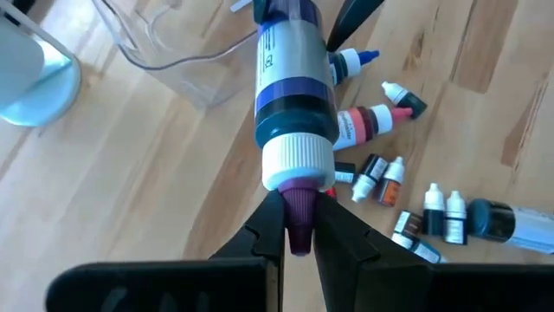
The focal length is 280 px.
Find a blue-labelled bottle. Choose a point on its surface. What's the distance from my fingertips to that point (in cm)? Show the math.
Where the fingertips would meet: at (305, 207), depth: about 11.0 cm
Blue-labelled bottle: at (295, 115), depth: about 10.4 cm
Forward = object depth - fingertip depth = 10.4 - 11.0 = -0.6 cm
Right of the fingertips: about -0.4 cm
Down from the fingertips: about -3.5 cm
Distance = sqrt(forward^2 + right^2 + down^2) = sqrt((-0.6)^2 + (-0.4)^2 + (-3.5)^2) = 3.6 cm
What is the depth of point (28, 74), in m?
0.268
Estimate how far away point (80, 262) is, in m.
0.285
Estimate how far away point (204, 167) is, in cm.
29.7
